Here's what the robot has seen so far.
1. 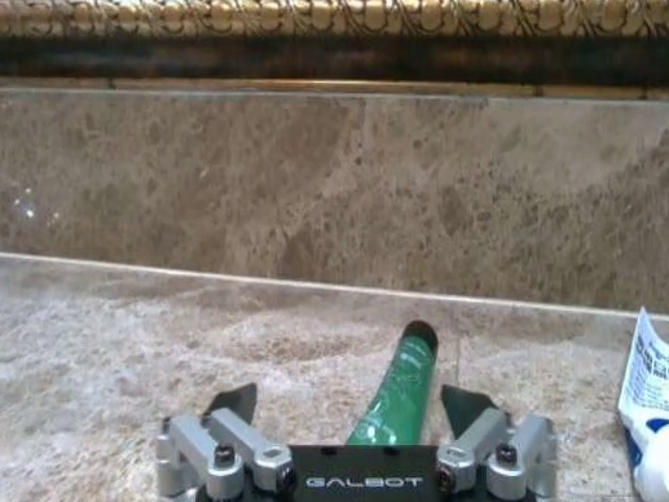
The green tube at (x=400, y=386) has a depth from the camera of 0.22 m.
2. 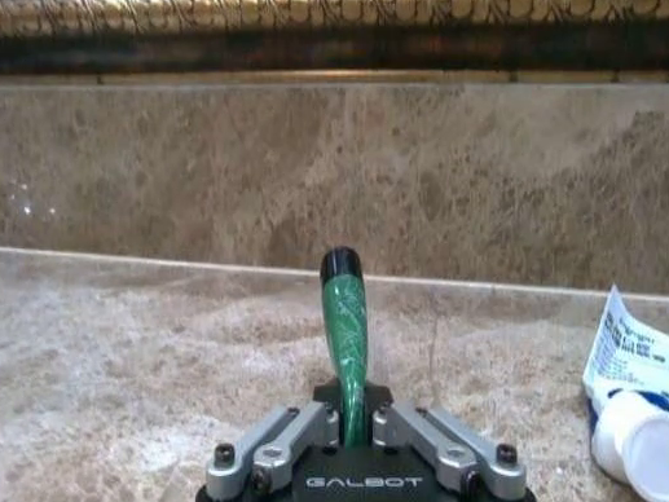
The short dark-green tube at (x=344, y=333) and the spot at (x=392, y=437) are 0.06 m apart.
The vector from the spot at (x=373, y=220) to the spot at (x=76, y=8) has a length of 0.28 m.
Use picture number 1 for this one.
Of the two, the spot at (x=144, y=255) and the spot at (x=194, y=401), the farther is the spot at (x=144, y=255).
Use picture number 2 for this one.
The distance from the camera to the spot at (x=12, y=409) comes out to 0.24 m.
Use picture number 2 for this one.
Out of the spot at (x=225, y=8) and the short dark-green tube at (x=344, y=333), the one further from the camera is the spot at (x=225, y=8).
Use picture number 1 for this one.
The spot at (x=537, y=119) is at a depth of 0.31 m.
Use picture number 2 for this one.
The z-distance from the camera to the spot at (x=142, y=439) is 0.22 m.
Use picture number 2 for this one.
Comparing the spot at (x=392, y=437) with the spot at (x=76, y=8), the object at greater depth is the spot at (x=76, y=8).
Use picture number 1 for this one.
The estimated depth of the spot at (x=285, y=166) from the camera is 0.35 m.
